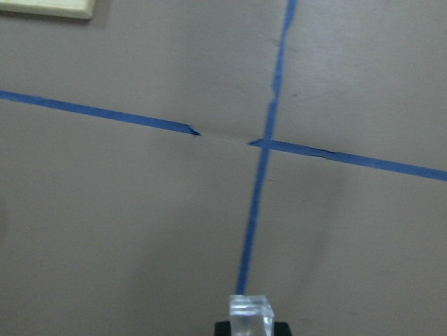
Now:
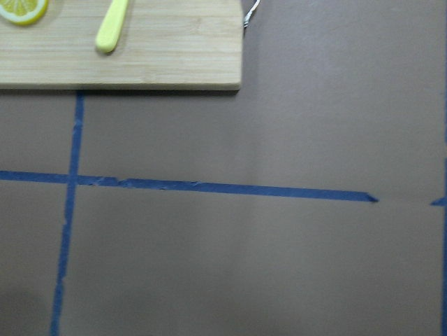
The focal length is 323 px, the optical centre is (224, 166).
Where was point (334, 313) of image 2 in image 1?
[140, 233]
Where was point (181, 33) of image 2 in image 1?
out of view
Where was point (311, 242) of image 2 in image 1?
[131, 165]
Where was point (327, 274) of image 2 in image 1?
[140, 196]
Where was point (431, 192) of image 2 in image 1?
[251, 132]
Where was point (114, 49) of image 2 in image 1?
out of view
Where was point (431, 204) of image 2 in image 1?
[249, 143]
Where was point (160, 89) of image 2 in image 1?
[22, 12]
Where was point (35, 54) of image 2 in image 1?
out of view
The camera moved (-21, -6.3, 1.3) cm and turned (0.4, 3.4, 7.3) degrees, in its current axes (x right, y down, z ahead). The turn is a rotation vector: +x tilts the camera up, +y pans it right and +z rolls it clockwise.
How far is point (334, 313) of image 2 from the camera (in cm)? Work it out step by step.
Same point in image 1: (140, 233)
Lens distortion: small
Without the rotation = (140, 233) rotated by (-0.4, -3.4, -7.3) degrees = (129, 248)
Parallax in x = 129 - 334 = -205 px
Pixels from centre = 129 - 224 = -95 px
Depth = (focal length * move right - pixels from centre * move ahead) / parallax = (323 * (-21) - (-95) * 1.3) / (-205) = (-6783 - (-123.5)) / (-205) = -6659.5 / (-205) = 32.5 cm
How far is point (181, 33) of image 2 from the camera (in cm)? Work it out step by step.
Same point in image 1: out of view, so can't triangulate
Depth ~ 34.2 cm
